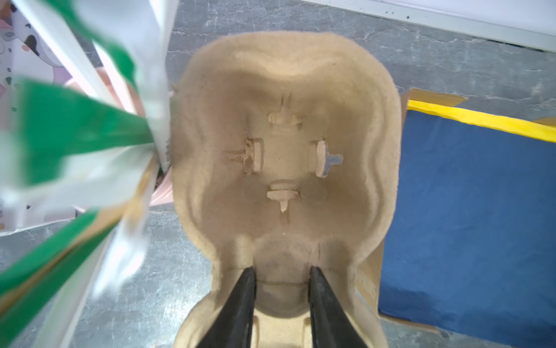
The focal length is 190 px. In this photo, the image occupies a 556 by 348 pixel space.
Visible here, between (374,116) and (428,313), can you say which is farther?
(428,313)

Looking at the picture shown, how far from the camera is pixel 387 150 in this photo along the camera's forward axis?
86 mm

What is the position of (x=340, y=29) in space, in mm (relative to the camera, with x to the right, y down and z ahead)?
(79, -169, 257)

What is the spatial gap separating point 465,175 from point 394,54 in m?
0.161

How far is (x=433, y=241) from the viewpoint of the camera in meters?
0.203

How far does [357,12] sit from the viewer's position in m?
0.264

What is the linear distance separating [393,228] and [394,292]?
60 mm

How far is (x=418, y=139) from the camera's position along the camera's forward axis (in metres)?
0.208

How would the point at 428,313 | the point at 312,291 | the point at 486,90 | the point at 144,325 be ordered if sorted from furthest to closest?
1. the point at 486,90
2. the point at 144,325
3. the point at 428,313
4. the point at 312,291

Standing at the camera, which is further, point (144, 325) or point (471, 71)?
point (471, 71)

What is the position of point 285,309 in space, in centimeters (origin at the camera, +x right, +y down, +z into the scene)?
(0.2, 5.9, 8.7)

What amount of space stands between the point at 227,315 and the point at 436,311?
23.5 centimetres

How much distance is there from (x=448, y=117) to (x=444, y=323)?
0.196 m

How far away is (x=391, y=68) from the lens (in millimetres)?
253

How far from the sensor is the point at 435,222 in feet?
0.669

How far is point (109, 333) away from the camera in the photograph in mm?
229

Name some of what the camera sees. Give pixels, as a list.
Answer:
- brown cup holder (286, 90)
- straws (75, 126)

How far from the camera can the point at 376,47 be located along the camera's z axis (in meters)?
0.255
